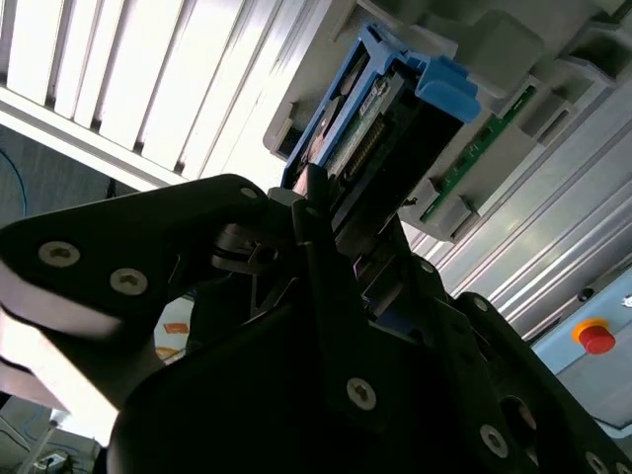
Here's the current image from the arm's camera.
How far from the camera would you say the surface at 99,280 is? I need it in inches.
2.6 in
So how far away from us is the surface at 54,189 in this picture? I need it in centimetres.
134.2 cm
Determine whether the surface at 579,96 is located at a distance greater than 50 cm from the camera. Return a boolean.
False
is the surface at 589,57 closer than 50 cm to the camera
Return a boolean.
True
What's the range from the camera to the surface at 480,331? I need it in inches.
4.5 in
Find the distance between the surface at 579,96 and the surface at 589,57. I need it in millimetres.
32 mm
